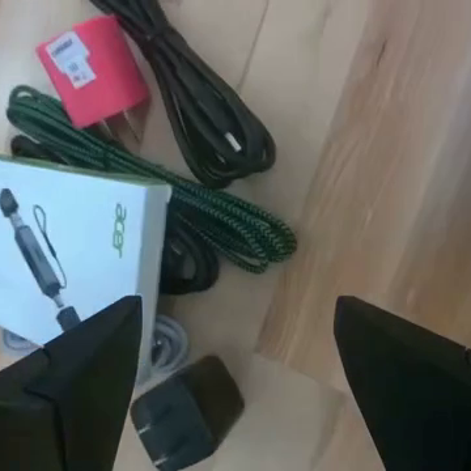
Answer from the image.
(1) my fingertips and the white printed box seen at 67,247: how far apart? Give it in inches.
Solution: 3.9 inches
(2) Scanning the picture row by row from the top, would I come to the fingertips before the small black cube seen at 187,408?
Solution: yes
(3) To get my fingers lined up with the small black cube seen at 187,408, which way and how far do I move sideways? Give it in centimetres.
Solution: 1.5 centimetres to the left
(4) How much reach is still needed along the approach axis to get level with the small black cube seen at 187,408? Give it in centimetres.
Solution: 3.6 centimetres
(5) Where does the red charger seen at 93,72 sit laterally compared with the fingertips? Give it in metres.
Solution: 0.056 metres to the left
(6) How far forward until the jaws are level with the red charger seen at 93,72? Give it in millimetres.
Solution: 101 millimetres
